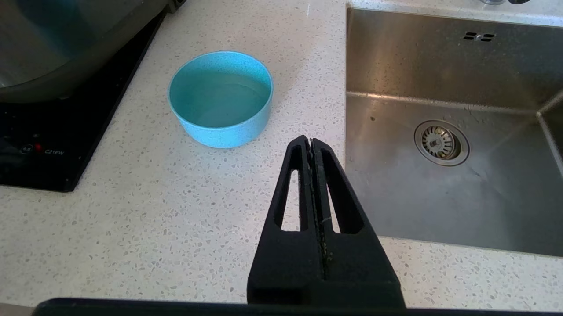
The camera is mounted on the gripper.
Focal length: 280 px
**How far should the jaws open to grab the blue bowl (mm)? No need to be exact.**
roughly 111 mm

**If you stretched a string from the counter straight to the blue bowl, how long would it be (mm)? No need to be exact.**
roughly 154 mm

**What's the range from the camera to the counter (mm)? No need to be exact.**
roughly 278 mm

**Which of the two, the sink or the blue bowl, is further from the camera?**
the sink

